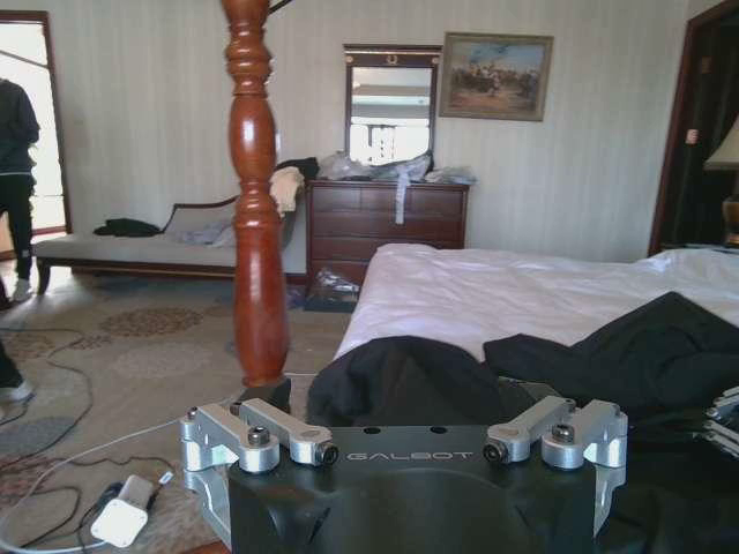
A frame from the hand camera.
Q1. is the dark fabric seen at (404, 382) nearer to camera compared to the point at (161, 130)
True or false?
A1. true

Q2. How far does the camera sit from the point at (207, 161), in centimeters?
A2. That's 380cm.

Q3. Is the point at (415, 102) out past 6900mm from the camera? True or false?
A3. false

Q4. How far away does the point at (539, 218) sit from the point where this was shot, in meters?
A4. Around 3.76m.

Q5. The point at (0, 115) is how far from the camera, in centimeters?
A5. Approximately 286cm.

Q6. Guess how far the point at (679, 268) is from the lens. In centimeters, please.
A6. 170cm, roughly.

